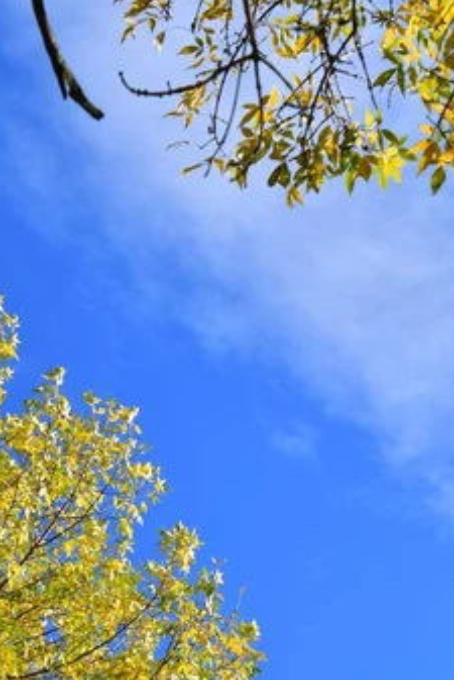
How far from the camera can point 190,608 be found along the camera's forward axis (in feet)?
27.7

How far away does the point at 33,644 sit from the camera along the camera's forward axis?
8.10 meters

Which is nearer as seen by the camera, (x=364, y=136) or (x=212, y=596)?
(x=364, y=136)

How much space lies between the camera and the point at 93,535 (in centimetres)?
890

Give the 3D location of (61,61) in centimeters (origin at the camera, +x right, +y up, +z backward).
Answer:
(-32, 53, -224)

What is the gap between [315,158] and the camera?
5102 millimetres

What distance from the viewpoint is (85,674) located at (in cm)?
813

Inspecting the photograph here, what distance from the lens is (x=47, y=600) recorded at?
8208 millimetres

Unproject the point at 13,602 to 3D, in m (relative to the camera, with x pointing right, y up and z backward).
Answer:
(-1.53, -1.88, -8.02)

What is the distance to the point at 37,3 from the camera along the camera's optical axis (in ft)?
7.38

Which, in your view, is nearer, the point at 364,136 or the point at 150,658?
the point at 364,136

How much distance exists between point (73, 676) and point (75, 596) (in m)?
0.59

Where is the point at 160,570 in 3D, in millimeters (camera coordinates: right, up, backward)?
(-518, -1781, -8658)

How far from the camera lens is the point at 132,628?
8.40 metres

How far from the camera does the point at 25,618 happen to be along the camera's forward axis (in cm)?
820

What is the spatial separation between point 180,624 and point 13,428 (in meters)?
2.13

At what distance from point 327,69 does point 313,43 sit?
0.85 ft

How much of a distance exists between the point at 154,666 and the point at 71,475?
5.82ft

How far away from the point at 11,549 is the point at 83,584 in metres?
0.63

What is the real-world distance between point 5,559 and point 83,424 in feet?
5.39
